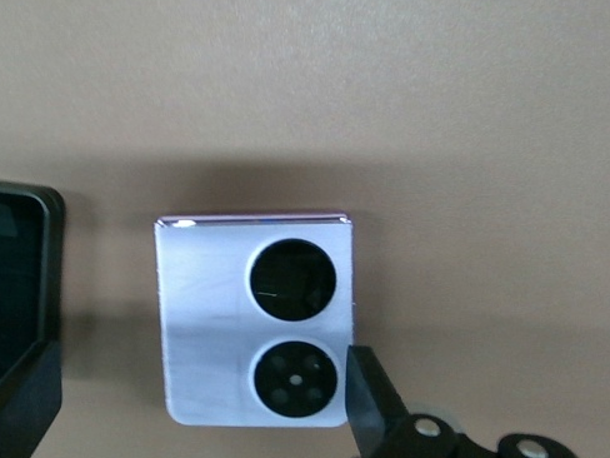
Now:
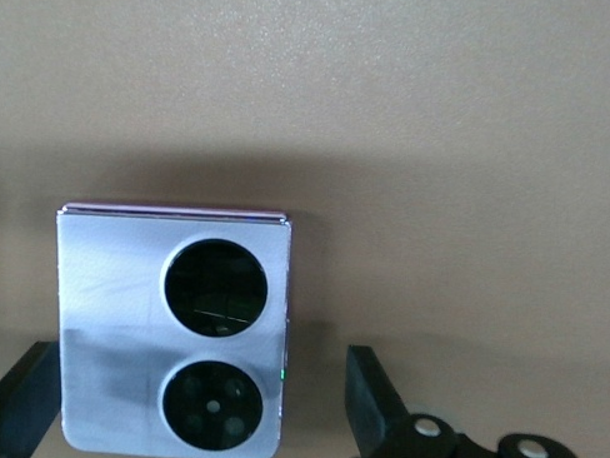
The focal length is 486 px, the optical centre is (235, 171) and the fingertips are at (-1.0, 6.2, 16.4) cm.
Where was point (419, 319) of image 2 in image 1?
[464, 296]
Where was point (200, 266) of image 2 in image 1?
[279, 263]
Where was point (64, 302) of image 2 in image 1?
[164, 300]
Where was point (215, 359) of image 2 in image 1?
[295, 340]
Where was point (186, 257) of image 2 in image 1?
[267, 255]
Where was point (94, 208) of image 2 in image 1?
[185, 219]
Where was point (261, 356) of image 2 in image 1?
[334, 334]
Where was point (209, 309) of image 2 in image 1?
[287, 298]
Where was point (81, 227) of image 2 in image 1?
[176, 236]
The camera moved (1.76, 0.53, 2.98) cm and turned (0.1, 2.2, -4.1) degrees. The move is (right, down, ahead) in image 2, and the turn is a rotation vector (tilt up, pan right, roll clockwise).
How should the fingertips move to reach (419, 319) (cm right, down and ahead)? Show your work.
In image 1: (464, 296)
Lens distortion: small, but the point shifts too little to triangulate reliably
Depth ~ 16.4 cm
Right of the camera = (x - centre x) * depth / focal length = (419 - 235) * 16.4 / 486 = 6.2 cm
Down from the camera = (y - centre y) * depth / focal length = (319 - 171) * 16.4 / 486 = 5.0 cm
Offset = (right, down, depth) - fingertips = (6.2, 5.0, 16.4) - (-1.0, 6.2, 16.4) = (7.2, -1.2, 0.0) cm
Between the fingers? no
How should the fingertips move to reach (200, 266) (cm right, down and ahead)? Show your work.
In image 1: (279, 263)
Lens distortion: small
Corrected for the turn = (279, 263) rotated by (-0.1, -2.2, 4.1) degrees = (254, 266)
Shift in x = 254 - 200 = 54 px
Pixels from centre = 254 - 235 = 19 px
Depth = (focal length * move right - pixels from centre * move ahead) / shift = (486 * 1.76 - 19 * 2.98) / 54 = (855.36 - 56.62) / 54 = 798.74 / 54 = 14.8 cm
Right of the camera = (x - centre x) * depth / focal length = (200 - 235) * 14.8 / 486 = -1.1 cm
Down from the camera = (y - centre y) * depth / focal length = (266 - 171) * 14.8 / 486 = 2.9 cm
Offset = (right, down, depth) - fingertips = (-1.1, 2.9, 14.8) - (-1.0, 6.2, 16.4) = (-0.1, -3.3, -1.6) cm
Between the fingers? no
